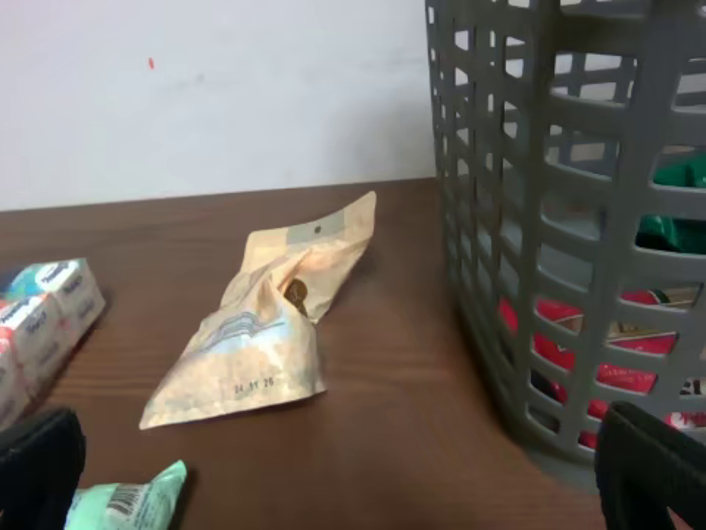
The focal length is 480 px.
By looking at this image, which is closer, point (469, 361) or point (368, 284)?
point (469, 361)

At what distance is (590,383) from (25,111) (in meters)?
0.66

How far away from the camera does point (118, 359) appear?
1.188ft

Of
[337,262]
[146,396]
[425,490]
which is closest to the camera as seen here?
[425,490]

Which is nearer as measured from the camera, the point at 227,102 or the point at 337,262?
the point at 337,262

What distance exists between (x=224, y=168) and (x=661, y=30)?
54.8 centimetres

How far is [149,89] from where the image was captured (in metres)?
0.55

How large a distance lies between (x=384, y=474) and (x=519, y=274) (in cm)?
14.1

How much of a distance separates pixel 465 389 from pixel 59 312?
0.31 m

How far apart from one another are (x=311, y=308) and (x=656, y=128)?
28.2 cm

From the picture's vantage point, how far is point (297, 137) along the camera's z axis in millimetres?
596

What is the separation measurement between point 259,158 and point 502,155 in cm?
44.7

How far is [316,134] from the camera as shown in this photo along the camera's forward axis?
0.60 m

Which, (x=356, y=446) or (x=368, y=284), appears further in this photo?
(x=368, y=284)

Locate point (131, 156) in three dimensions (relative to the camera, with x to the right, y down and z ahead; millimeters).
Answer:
(-287, -141, 595)

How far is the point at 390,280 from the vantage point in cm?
44.1

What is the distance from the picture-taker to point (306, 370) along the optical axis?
0.30 meters

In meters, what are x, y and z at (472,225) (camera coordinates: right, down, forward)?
(0.068, -0.022, 0.283)

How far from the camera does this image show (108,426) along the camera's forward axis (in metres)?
0.31

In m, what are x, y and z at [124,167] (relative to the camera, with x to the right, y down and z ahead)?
(-0.301, -0.129, 0.602)

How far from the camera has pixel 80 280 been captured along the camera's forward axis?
0.37 m

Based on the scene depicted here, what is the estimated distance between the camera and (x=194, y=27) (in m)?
0.52

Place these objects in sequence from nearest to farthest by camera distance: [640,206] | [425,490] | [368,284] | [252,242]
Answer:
1. [640,206]
2. [425,490]
3. [368,284]
4. [252,242]
